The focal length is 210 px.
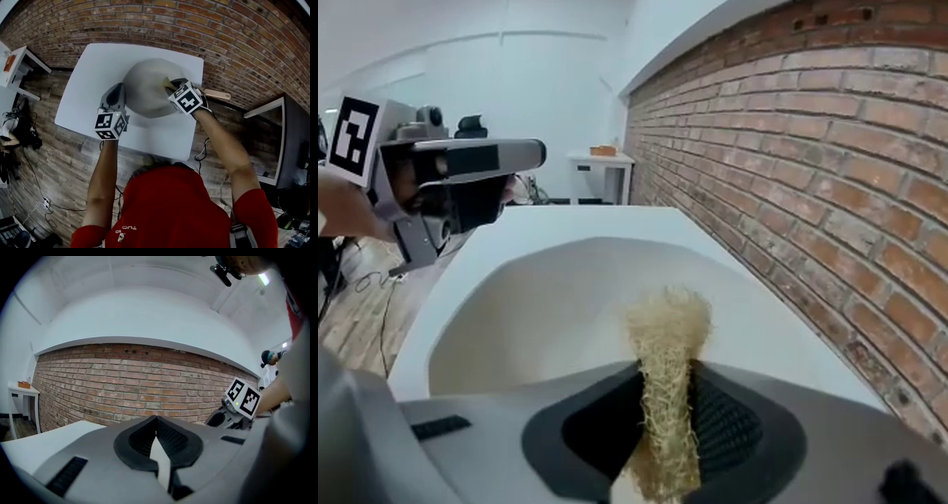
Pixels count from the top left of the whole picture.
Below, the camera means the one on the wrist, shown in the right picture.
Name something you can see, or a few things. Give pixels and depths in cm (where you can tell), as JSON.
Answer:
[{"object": "white counter", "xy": [583, 227], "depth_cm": 56.4}, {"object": "pan", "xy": [532, 321]}, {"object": "brick wall", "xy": [885, 182]}]

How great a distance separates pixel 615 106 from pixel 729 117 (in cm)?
227.8

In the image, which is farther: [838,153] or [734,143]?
[734,143]

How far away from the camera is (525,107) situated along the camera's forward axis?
2.191 metres

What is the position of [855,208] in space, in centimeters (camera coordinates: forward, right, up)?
(25.5, 40.5, 8.5)

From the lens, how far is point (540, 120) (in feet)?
7.575

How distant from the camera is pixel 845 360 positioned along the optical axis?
0.845 feet

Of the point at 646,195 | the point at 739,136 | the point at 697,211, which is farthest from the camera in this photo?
the point at 646,195

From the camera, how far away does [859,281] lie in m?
0.250

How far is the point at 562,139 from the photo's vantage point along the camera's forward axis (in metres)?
2.488

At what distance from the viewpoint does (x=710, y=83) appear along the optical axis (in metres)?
0.694

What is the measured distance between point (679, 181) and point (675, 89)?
1.863ft

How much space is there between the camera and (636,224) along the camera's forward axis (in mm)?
604

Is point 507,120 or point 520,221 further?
point 507,120

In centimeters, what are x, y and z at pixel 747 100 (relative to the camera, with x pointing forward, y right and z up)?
(51.0, 33.8, 47.8)

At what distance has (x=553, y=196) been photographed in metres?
2.832

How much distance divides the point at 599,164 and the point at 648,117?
0.624 m

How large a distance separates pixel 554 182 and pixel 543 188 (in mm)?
169
